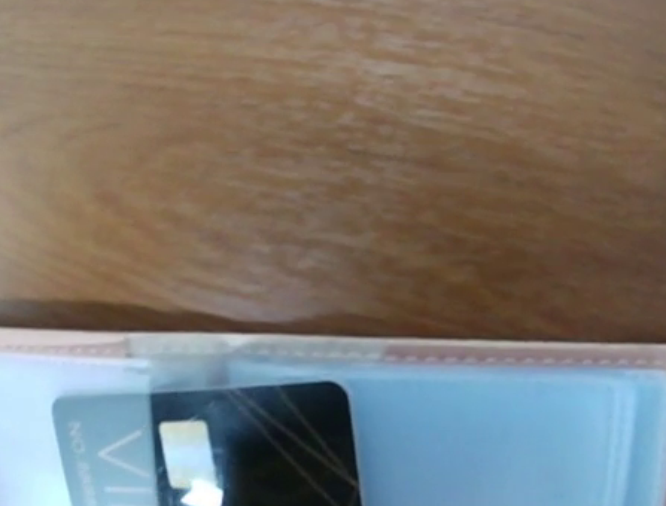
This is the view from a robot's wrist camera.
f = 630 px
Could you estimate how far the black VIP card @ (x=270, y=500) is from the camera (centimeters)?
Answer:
9.3
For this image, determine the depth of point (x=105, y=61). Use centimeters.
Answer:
11.0
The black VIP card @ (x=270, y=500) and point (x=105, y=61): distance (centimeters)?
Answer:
8.4
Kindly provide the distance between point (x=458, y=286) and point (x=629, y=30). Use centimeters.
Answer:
5.3
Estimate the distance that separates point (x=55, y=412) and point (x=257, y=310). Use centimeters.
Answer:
4.2
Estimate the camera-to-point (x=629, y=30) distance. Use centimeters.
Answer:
9.2
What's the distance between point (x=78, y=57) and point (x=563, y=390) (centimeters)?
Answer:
10.6
